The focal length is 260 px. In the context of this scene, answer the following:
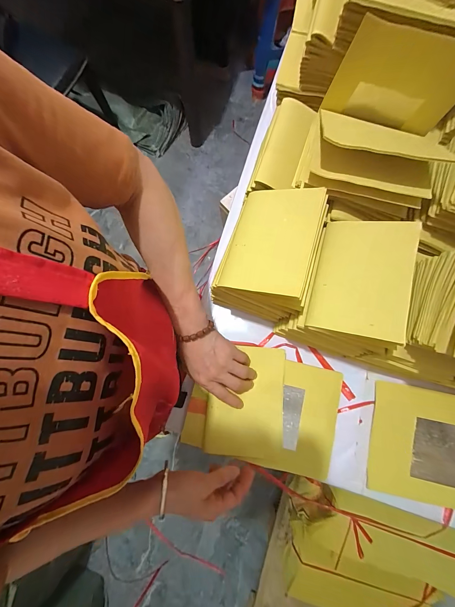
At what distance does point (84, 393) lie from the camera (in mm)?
184

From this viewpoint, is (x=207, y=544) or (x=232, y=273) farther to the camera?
(x=207, y=544)

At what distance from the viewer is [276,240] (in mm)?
355

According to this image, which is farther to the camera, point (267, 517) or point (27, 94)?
point (267, 517)

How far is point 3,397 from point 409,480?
0.52m

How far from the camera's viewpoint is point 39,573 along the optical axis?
38.00 inches

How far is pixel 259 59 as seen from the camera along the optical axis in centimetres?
153.3

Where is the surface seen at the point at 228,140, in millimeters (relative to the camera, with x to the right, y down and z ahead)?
(7, -955, 1538)

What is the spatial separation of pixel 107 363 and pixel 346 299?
282 millimetres

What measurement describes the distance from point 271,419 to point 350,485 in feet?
0.53

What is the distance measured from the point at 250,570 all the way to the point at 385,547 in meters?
0.62

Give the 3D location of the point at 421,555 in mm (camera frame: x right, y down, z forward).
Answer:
(584, 758, 788)

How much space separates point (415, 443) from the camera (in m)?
0.40

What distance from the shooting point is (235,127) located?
63.22 inches

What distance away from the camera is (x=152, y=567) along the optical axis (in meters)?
1.18

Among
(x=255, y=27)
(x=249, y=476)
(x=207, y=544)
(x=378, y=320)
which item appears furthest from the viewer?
(x=255, y=27)

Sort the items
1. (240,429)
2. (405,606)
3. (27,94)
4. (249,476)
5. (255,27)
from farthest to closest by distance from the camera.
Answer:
1. (255,27)
2. (405,606)
3. (240,429)
4. (249,476)
5. (27,94)

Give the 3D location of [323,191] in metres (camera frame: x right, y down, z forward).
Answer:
(0.128, -0.149, 0.347)

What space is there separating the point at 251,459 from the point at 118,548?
1.29m

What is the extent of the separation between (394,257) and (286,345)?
200mm

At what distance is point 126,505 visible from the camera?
0.979ft

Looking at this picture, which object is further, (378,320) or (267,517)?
(267,517)

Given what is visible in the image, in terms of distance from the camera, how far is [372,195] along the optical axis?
348 mm
